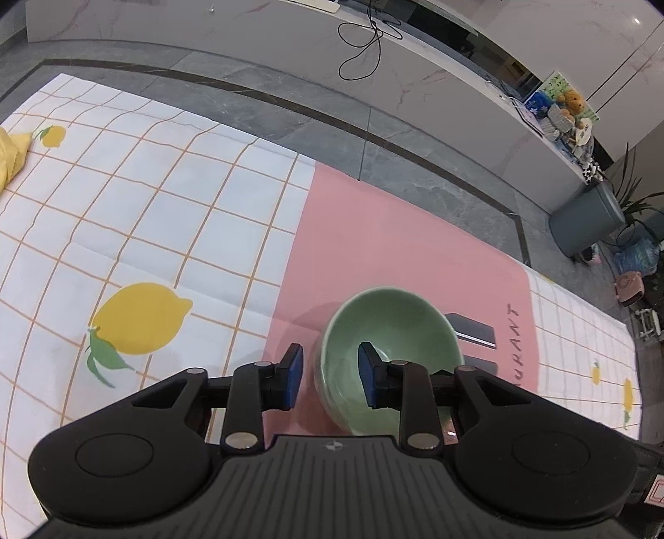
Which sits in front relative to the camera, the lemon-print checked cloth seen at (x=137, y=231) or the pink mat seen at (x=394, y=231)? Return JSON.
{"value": "lemon-print checked cloth"}
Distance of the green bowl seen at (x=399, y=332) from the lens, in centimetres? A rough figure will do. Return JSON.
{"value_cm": 19}
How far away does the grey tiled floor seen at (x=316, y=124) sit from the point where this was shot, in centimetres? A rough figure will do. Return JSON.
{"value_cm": 91}
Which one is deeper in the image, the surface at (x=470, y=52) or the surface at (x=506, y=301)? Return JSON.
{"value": "surface at (x=470, y=52)"}
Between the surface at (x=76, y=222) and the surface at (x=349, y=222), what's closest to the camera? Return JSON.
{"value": "surface at (x=76, y=222)"}
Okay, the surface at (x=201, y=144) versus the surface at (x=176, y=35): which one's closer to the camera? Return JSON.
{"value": "surface at (x=201, y=144)"}
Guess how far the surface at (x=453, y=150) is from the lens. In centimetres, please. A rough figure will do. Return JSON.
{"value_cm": 117}
